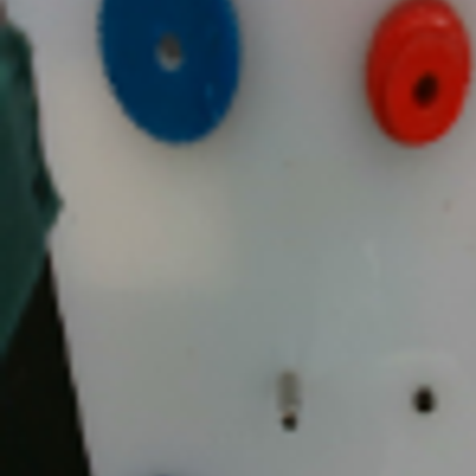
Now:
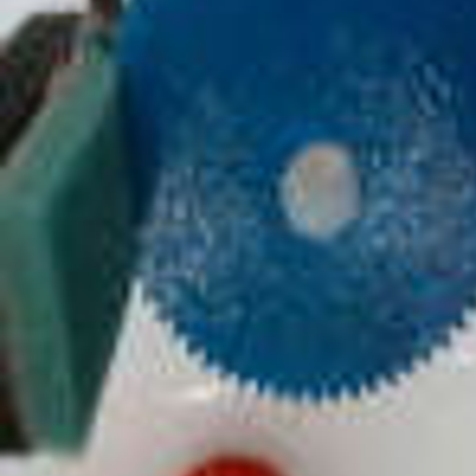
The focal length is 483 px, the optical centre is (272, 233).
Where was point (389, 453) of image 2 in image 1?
out of view
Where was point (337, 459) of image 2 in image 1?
out of view
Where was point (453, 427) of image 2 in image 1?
out of view
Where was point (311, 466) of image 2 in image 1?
out of view
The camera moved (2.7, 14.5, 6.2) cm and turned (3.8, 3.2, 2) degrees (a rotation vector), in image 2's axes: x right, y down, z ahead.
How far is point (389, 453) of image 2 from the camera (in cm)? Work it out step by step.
Same point in image 1: out of view, so can't triangulate
Estimated depth ≈ 37.0 cm
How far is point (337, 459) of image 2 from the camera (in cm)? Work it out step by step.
Same point in image 1: out of view, so can't triangulate
Estimated depth ≈ 37.2 cm
